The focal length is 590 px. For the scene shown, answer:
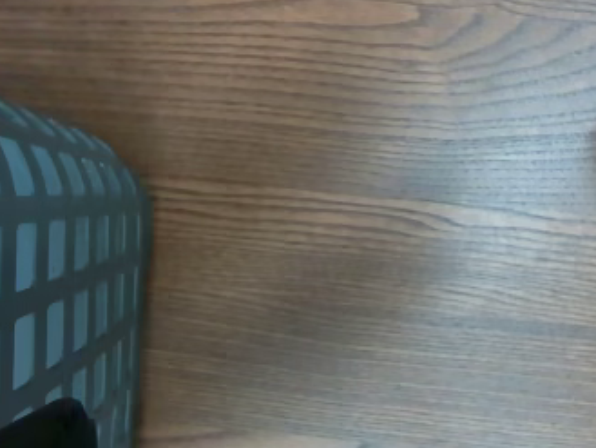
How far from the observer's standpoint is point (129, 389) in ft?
1.24

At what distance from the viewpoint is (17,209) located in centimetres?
22.9

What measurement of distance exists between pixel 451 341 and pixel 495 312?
3.4 cm

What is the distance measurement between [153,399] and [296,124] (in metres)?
0.21

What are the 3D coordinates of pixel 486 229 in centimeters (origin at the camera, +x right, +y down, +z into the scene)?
(12.1, 0.3, 36.5)

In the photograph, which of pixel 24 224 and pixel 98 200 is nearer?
pixel 24 224

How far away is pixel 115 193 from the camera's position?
32.7 cm

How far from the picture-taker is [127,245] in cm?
34.9

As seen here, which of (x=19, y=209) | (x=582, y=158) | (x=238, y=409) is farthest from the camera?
(x=238, y=409)

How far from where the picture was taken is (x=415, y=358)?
379mm

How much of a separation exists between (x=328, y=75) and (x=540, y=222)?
16.5 centimetres

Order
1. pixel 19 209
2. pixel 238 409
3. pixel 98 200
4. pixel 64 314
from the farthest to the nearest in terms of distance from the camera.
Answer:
pixel 238 409, pixel 98 200, pixel 64 314, pixel 19 209

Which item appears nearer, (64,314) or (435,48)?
(64,314)

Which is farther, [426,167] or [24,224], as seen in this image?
[426,167]

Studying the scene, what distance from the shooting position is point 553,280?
1.179 feet

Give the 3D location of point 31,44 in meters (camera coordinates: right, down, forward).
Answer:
(-0.167, -0.115, 0.409)

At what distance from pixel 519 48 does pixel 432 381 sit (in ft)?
0.73

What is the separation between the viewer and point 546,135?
1.162 feet

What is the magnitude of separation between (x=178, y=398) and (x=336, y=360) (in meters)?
0.11

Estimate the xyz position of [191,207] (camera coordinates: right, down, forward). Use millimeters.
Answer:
(-66, -11, 398)

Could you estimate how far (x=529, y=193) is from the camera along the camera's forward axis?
0.36 meters

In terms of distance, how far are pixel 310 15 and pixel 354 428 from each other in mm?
270

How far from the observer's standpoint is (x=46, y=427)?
0.284 ft
